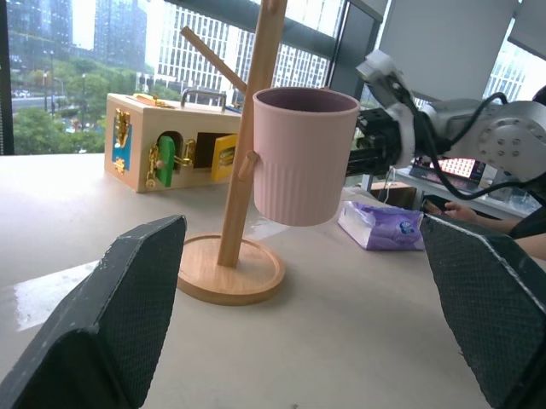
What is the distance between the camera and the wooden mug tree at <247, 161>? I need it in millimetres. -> 280 millimetres
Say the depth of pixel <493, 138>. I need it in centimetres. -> 36 centimetres
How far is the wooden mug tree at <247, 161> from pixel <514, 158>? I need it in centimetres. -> 29 centimetres
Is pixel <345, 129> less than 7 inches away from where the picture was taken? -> no
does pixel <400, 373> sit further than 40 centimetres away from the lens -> no
